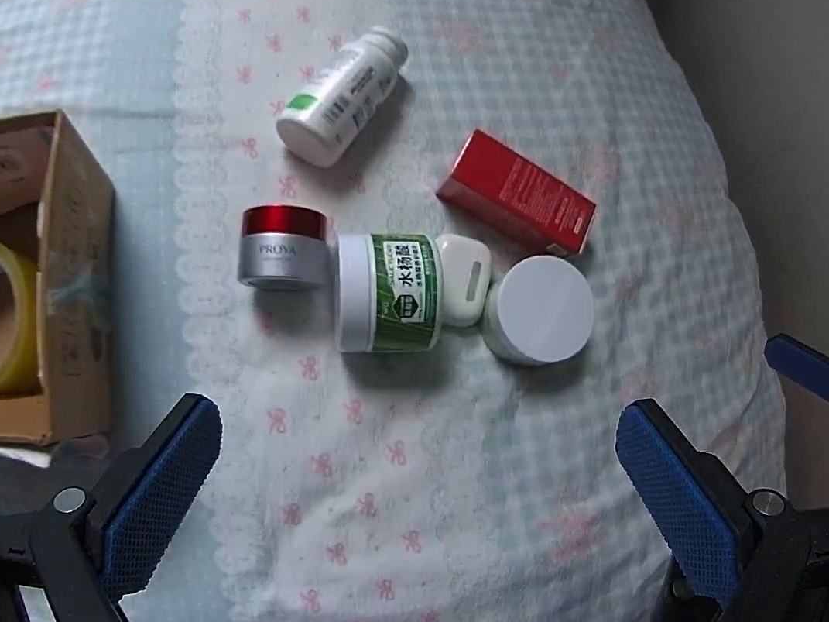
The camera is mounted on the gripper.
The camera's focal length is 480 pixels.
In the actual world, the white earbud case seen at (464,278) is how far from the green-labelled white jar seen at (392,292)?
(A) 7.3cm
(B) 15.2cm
A
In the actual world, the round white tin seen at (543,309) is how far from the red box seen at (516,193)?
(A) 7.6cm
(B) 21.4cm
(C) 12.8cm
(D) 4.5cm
A
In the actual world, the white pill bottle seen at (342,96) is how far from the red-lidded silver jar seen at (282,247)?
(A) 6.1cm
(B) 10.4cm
B
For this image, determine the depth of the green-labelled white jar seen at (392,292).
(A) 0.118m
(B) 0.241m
B
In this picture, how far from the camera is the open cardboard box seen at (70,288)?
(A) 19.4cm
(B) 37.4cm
A
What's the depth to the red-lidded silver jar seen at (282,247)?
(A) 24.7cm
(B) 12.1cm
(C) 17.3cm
A
